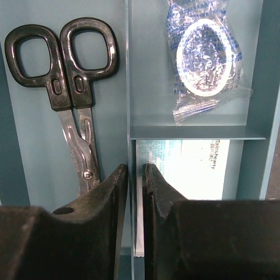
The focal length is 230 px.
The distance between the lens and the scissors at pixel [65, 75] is 13.3cm.
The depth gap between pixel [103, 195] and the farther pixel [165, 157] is 5.7cm.
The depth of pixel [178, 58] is 11.5cm.
